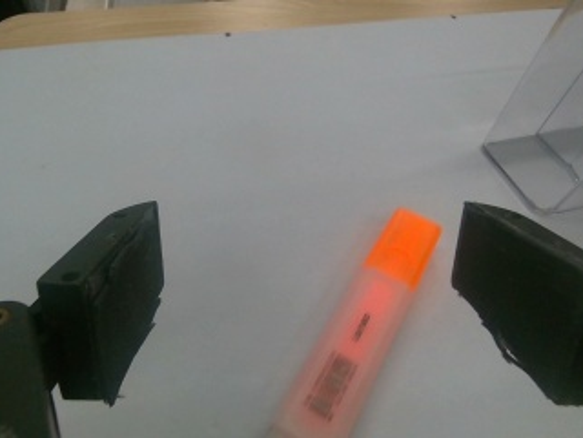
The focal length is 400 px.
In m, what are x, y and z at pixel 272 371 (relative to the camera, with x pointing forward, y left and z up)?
(0.157, 0.008, -0.061)

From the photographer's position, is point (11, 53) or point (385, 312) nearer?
point (385, 312)

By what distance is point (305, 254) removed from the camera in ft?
0.628

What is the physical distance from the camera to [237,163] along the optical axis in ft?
0.738

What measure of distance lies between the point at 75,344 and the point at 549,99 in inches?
9.68

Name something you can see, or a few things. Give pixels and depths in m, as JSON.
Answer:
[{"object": "orange highlighter", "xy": [365, 320], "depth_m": 0.158}]

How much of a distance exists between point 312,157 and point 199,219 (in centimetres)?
7.7

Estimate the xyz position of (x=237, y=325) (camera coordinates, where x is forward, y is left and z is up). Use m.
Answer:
(0.167, 0.023, -0.045)

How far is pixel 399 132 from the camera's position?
0.253 m

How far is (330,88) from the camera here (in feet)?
0.904

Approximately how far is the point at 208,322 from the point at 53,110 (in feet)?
0.584

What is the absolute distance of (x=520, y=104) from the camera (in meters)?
0.227

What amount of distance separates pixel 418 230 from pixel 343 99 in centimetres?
12.2

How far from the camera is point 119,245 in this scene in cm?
7.7

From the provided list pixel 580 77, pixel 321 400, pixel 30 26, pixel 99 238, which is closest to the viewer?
pixel 99 238

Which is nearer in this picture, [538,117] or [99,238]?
[99,238]

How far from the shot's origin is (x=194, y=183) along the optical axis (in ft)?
0.699

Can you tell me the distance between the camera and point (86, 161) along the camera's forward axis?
216mm
